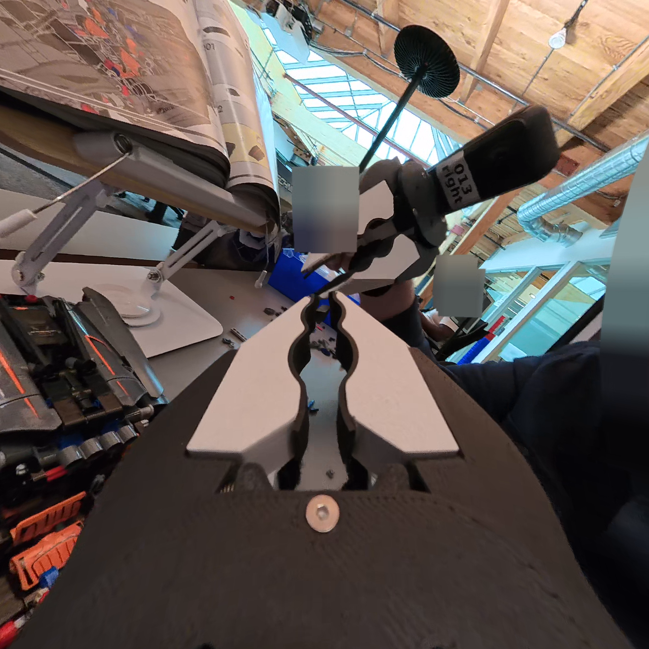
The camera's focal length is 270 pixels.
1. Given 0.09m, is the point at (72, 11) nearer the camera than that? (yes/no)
no
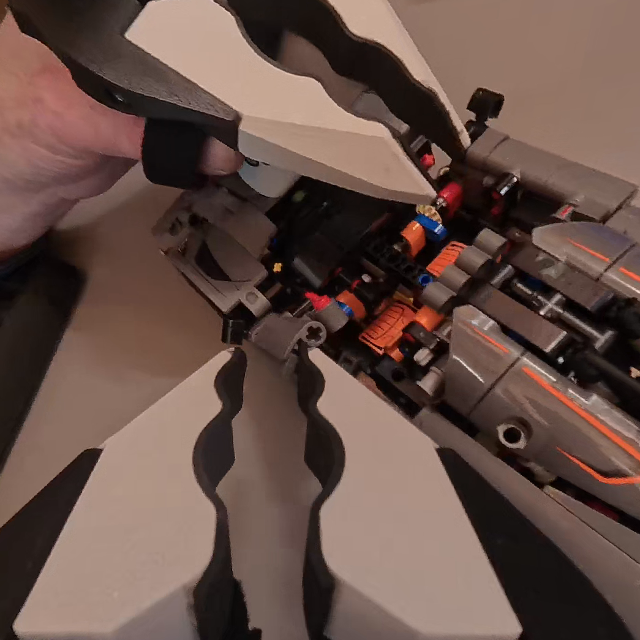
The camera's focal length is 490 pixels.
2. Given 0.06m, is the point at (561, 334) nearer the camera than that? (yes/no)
no
